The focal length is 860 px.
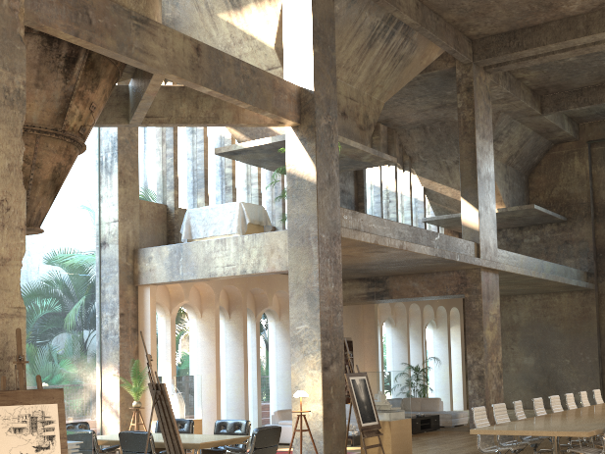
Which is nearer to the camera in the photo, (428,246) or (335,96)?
(335,96)

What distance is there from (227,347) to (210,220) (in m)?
3.75

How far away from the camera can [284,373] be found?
20.7 m

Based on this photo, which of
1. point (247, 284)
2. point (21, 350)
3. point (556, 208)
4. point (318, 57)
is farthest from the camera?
point (556, 208)

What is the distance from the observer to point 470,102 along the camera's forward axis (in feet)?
68.7

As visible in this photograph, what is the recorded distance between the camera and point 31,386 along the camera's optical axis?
50317 mm

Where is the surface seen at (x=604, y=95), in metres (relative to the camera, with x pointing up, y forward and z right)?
(3.69, 24.55, 8.53)

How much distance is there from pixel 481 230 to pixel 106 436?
36.3 ft

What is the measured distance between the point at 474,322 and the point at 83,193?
153 ft

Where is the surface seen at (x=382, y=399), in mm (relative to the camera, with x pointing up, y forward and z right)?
(-9630, 47386, 4488)

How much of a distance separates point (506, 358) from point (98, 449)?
19.3m

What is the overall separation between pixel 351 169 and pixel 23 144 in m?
12.0

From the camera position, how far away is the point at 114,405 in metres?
16.3

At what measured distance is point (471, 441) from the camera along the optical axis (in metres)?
17.5

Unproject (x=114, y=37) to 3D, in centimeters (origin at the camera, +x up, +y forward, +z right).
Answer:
(238, 1119, -238)

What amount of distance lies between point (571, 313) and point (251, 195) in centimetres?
1295

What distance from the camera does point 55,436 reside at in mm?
7821

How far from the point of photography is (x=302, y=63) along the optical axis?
48.4 ft

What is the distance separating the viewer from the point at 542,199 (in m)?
29.0

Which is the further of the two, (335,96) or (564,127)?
(564,127)

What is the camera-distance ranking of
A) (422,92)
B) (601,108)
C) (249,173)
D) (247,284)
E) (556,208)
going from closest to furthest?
(247,284), (249,173), (422,92), (601,108), (556,208)

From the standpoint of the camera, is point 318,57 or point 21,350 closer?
point 21,350

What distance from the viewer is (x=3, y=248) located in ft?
27.4
